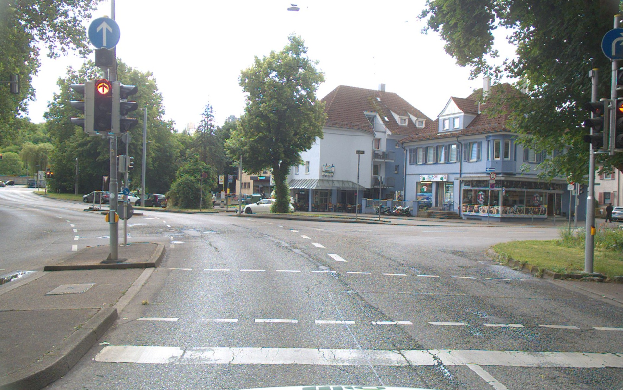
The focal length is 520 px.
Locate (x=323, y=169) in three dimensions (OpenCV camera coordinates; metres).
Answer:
(0.79, -2.29, 56.52)

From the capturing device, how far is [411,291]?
334 inches

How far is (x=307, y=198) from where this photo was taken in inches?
2507

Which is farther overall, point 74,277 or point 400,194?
point 400,194

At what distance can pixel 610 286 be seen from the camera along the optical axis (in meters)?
9.70

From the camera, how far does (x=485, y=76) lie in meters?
16.5

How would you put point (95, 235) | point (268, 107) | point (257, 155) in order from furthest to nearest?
point (257, 155) > point (268, 107) > point (95, 235)

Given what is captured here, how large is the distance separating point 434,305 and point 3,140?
5371cm

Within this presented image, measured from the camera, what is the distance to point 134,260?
10.6 metres

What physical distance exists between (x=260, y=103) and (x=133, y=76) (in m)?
40.3

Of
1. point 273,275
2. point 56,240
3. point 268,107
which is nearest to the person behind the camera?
point 273,275

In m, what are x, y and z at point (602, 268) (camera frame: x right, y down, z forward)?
(6.09, 1.56, 11.14)

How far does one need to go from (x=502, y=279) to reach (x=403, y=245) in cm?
676

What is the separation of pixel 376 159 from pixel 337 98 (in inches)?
345

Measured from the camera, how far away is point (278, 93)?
33.5m

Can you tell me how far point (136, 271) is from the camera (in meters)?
9.78

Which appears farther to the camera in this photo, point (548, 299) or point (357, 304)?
point (548, 299)

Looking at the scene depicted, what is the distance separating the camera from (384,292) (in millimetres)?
8298

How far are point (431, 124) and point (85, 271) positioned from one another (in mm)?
47967

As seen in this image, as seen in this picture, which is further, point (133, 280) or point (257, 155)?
point (257, 155)

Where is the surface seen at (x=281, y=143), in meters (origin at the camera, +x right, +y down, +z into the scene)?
(-2.56, -3.32, 37.71)

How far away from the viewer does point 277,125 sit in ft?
124

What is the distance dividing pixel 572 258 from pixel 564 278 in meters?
3.69
